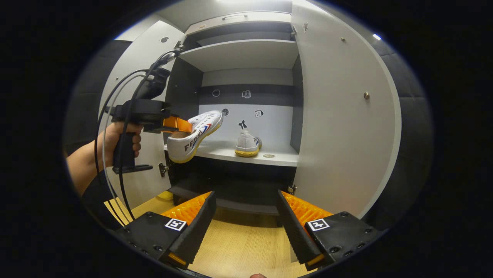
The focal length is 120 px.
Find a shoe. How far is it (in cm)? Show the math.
Pixel: (249, 146)
Edge pixels: (237, 140), (259, 149)
Span in pixels = √((259 − 237)² + (149 − 140)²) = 24 px
Real span ≈ 6.7 cm
Distance from the camera = focal length × real span ÷ span in pixels = 120 × 6.7 ÷ 24 = 33.5 cm
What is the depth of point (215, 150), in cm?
40.4
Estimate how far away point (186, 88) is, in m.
0.48
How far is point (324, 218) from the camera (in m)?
0.06
